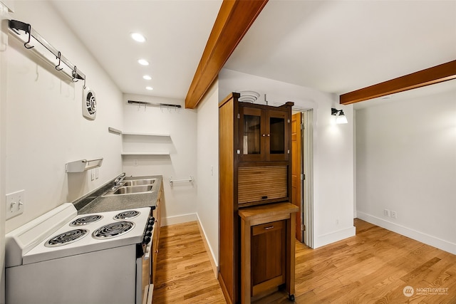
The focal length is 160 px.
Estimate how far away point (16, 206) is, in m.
0.881
